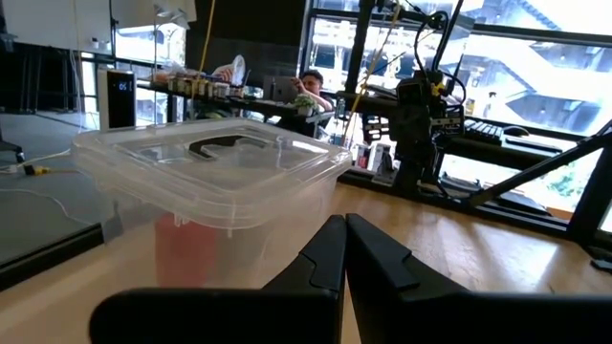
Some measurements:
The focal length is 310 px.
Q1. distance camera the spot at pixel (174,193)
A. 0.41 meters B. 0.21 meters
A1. B. 0.21 meters

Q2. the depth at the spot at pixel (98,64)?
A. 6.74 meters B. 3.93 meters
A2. B. 3.93 meters

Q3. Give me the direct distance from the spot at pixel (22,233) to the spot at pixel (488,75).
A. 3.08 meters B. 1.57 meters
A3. A. 3.08 meters

